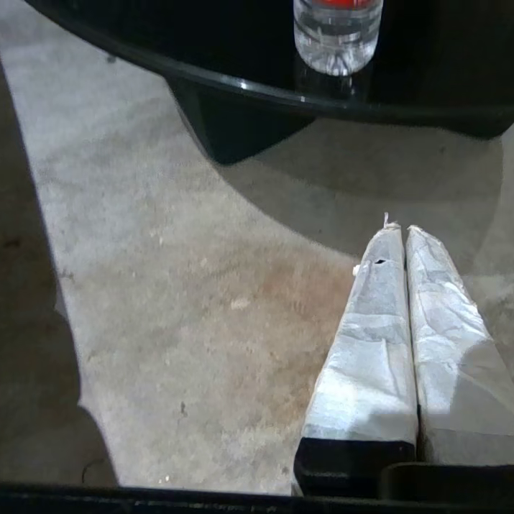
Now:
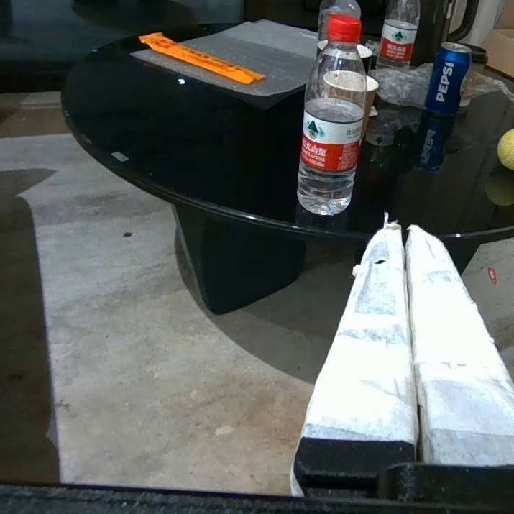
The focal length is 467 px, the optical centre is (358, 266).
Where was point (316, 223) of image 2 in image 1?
[325, 90]
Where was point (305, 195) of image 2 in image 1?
[308, 38]
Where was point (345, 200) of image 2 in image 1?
[369, 46]
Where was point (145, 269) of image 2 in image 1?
[137, 108]
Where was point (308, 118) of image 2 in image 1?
out of view
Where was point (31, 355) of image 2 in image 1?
[23, 218]
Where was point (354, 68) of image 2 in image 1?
out of view
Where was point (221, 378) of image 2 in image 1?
[233, 244]
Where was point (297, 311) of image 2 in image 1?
[318, 161]
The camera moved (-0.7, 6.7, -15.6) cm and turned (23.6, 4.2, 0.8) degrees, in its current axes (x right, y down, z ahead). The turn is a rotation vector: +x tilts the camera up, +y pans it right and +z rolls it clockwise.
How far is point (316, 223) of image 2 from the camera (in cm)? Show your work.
Same point in image 1: (325, 90)
Lens distortion: small
Without the rotation = (325, 90) rotated by (-23.6, -4.2, -0.8) degrees = (292, 290)
Parallax in y = 290 - 223 = 67 px
Pixels from centre = 290 - 266 = 24 px
Depth = (focal length · move down - pixels from centre · move ahead) / parallax = (467 · 6.7 - 24 · (-15.6)) / 67 = (3128.9 - (-374.4)) / 67 = 3503.3 / 67 = 52.3 cm
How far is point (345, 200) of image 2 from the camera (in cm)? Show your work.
Same point in image 1: (369, 46)
Lens distortion: small
Without the rotation = (369, 46) rotated by (-23.6, -4.2, -0.8) degrees = (333, 253)
Parallax in y = 253 - 200 = 53 px
Pixels from centre = 253 - 266 = -13 px
Depth = (focal length · move down - pixels from centre · move ahead) / parallax = (467 · 6.7 - (-13) · (-15.6)) / 53 = (3128.9 - 202.8) / 53 = 2926.1 / 53 = 55.2 cm
